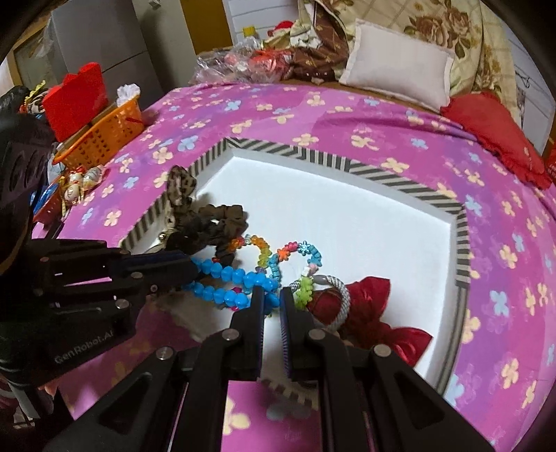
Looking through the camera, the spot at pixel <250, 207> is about 242 millimetres away.
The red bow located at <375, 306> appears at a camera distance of 140 millimetres.
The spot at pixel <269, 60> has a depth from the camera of 622 millimetres.
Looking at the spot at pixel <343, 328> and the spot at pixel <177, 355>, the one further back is the spot at pixel <343, 328>.
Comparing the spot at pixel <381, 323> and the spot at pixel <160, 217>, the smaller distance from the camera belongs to the spot at pixel <381, 323>.
